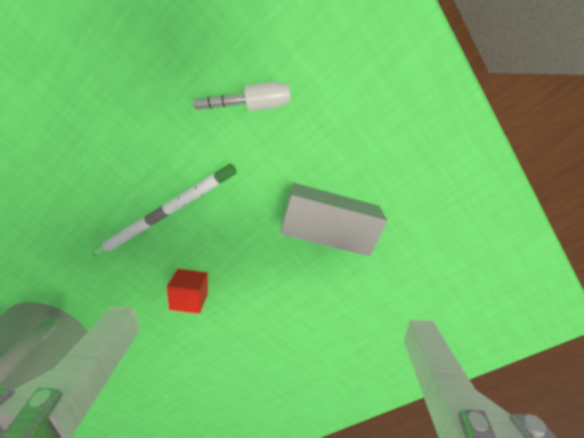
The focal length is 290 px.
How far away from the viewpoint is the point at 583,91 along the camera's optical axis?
73.4cm

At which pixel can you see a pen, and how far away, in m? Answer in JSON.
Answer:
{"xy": [169, 208], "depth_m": 0.185}

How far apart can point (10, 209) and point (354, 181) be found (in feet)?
0.774

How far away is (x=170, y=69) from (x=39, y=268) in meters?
0.190

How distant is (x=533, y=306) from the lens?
222 mm

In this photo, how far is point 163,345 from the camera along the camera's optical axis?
25.9 cm

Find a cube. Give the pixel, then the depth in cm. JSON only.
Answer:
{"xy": [187, 291], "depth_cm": 19.7}

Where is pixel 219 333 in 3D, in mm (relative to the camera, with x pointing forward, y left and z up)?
(249, 63, -100)

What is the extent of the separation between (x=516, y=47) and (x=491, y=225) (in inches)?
24.13

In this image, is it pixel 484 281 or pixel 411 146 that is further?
pixel 484 281

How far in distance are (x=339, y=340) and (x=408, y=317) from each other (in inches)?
2.42

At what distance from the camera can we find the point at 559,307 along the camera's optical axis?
22.2 centimetres

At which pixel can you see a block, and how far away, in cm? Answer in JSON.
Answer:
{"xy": [332, 220], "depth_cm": 16.9}

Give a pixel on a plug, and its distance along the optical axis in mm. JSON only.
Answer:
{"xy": [251, 97], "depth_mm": 147}

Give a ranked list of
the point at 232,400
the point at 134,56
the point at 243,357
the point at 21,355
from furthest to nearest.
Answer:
the point at 232,400, the point at 243,357, the point at 21,355, the point at 134,56

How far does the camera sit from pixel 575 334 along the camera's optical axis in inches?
9.23

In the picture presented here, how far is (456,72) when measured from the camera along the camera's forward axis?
15.0cm

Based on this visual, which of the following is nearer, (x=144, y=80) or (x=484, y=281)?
(x=144, y=80)

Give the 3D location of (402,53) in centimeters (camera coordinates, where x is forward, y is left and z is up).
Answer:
(14.7, -5.7, 8.5)

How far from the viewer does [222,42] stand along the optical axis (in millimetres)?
147

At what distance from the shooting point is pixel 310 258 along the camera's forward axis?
0.684 ft
